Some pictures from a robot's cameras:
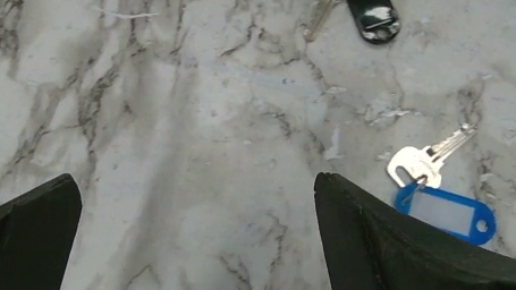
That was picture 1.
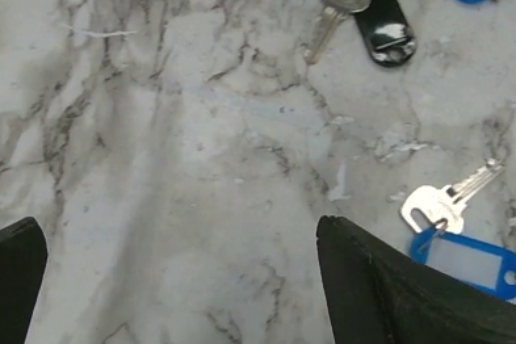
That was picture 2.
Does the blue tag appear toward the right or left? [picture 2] right
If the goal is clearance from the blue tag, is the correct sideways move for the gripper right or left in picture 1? left
